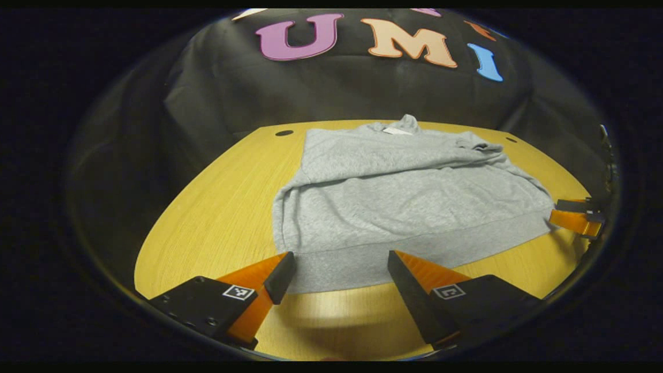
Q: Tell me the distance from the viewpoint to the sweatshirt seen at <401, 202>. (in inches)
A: 8.5 inches
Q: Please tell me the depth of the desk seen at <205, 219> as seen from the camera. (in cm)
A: 22.8 centimeters
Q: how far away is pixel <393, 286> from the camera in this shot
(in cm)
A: 13.3 centimeters
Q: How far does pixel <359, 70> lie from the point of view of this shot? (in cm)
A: 53.6 centimeters
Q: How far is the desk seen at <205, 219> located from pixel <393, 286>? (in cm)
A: 26.6 centimeters
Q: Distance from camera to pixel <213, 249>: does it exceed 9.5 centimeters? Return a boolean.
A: True
